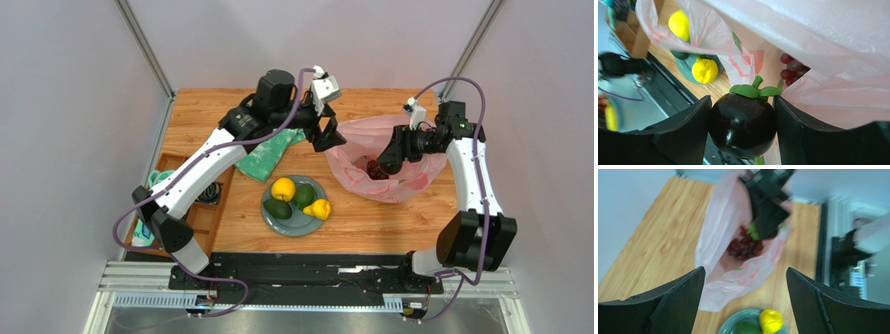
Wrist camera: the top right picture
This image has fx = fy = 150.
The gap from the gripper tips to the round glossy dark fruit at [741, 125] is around 37 millimeters.
